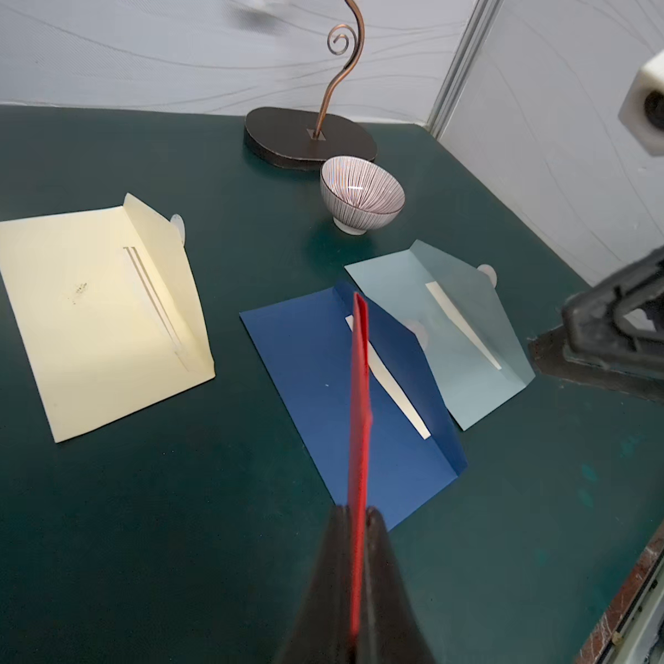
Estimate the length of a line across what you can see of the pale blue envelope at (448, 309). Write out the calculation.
Actual span ~ 21.7 cm
Edges: (405, 249), (512, 396)
Span in pixels = sqrt((512 - 405)**2 + (396 - 249)**2) = 182 px
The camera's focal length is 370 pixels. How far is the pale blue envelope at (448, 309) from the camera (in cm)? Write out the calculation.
Depth = focal length * actual span / span in pixels = 370 * 21.7 / 182 = 44.1 cm
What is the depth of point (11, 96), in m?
0.438
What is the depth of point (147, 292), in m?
0.339
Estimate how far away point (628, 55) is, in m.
0.542
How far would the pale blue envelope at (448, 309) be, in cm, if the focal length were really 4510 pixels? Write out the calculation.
Depth = focal length * actual span / span in pixels = 4510 * 21.7 / 182 = 537.7 cm
